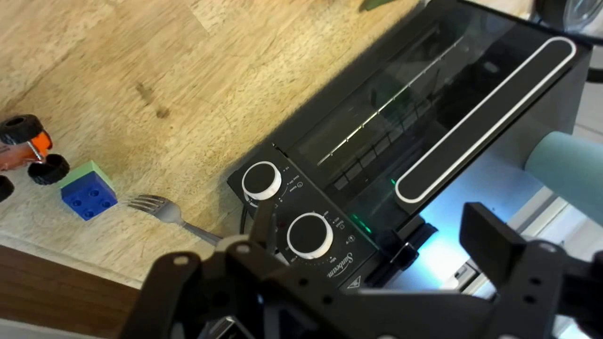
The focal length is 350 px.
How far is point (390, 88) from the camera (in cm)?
40.2
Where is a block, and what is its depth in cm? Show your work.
Pixel: (90, 193)
Edge pixels: (77, 178), (99, 213)
Size in the image = √((99 - 77)² + (213 - 178)²) = 41 px
True size ≈ 3.7 cm
Distance from the camera = focal length · true size / size in the image = 350 · 3.7 / 41 = 31.6 cm
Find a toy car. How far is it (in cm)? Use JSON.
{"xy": [28, 146], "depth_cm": 28.3}
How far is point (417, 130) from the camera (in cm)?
37.1
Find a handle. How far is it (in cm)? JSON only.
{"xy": [485, 119], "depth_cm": 29.4}
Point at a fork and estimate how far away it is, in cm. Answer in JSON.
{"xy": [169, 213], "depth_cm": 41.4}
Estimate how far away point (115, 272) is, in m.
0.426
